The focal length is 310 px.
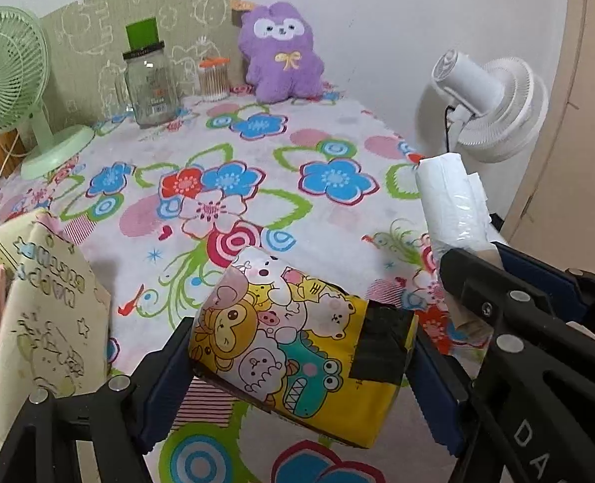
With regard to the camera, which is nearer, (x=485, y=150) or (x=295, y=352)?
(x=295, y=352)

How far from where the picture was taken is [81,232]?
273mm

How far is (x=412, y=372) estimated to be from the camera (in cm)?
9.7

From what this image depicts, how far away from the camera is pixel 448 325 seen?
190 mm

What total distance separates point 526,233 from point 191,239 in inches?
53.05

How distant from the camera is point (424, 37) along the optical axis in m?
0.590

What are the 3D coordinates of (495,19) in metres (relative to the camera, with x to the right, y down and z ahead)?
(0.566, -0.635, 0.561)

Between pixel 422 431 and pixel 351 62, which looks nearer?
pixel 422 431

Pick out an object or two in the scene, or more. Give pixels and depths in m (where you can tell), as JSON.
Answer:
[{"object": "cotton-swab tub", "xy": [213, 79], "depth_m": 0.490}, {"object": "pale patterned open box", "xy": [12, 316]}, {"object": "purple plush toy", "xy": [281, 52], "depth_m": 0.447}, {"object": "flowered tablecloth", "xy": [245, 171], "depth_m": 0.330}, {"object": "glass jar", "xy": [148, 87]}, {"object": "yellow cartoon-printed tissue pack", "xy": [296, 340], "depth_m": 0.098}]

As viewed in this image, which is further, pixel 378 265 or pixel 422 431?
pixel 378 265

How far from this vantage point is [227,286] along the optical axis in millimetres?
111

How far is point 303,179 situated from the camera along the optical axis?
314mm

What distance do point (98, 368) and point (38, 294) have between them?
0.223ft

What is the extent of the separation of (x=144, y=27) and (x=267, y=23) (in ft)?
0.711

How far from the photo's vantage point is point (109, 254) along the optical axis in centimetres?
25.0

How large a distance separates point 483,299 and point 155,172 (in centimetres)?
36.7

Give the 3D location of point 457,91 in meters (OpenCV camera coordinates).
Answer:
(0.352, -0.331, 0.550)

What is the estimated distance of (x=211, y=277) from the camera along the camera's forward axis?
22.9 cm
